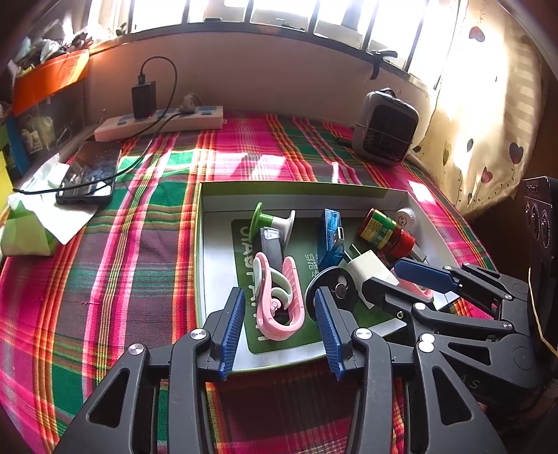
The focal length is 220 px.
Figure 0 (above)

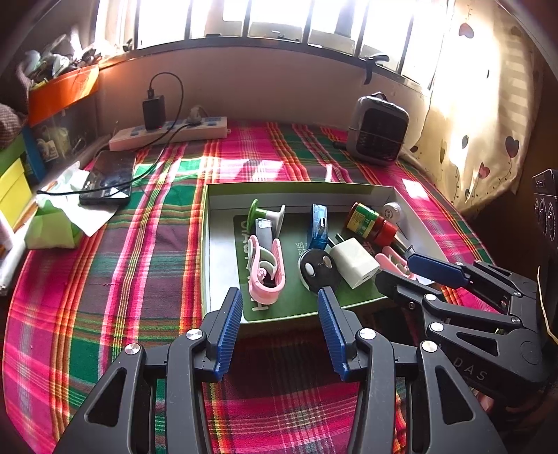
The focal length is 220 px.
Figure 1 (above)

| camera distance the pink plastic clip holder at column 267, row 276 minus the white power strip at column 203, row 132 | -21.8 cm |
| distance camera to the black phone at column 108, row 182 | 22.0 cm |
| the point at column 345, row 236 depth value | 23.2 cm |
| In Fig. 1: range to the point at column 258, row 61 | 37.5 cm |
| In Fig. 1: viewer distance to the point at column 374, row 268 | 18.0 cm |
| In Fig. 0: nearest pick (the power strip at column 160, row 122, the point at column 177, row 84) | the power strip at column 160, row 122 |
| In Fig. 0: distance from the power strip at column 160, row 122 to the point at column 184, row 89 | 14.7 cm |
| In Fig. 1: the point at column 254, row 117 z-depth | 47.8 cm |
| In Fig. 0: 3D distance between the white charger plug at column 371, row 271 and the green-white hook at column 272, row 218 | 9.0 cm |
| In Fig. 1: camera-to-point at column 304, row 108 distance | 47.5 cm |
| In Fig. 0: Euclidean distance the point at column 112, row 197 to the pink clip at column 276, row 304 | 22.0 cm |
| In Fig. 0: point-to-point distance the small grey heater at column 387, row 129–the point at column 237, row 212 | 30.9 cm |
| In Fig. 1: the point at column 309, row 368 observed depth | 13.7 cm |
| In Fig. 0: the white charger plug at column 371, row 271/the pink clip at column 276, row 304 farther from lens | the white charger plug |
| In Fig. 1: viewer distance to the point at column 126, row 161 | 27.2 cm |
